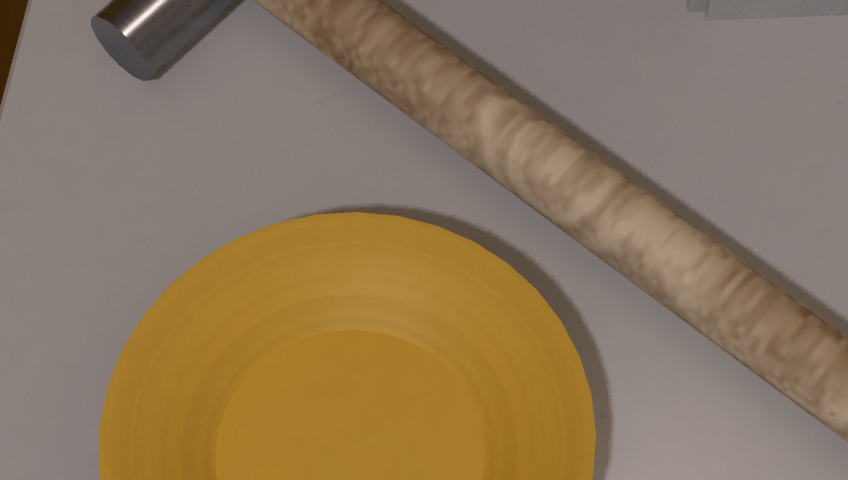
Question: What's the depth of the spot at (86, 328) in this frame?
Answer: about 23.0 in

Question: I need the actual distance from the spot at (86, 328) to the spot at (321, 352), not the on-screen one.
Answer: about 2.9 in

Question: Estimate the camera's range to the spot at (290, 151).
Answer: about 24.1 in

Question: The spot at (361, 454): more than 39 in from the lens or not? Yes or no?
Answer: no

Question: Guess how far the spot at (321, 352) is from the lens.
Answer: about 22.6 in

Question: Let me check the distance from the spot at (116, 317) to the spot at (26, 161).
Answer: about 2.5 in

